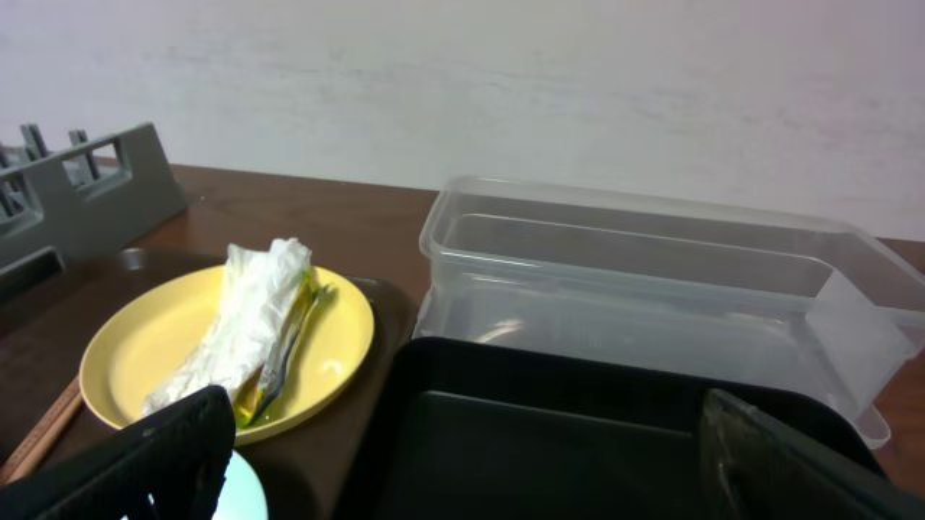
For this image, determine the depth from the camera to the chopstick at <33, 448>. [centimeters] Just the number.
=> 25.8
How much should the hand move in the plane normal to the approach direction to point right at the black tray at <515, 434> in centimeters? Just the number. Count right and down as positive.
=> (3.5, 15.2)
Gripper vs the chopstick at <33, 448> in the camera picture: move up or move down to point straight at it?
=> down
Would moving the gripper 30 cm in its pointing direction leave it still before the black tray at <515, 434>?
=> no
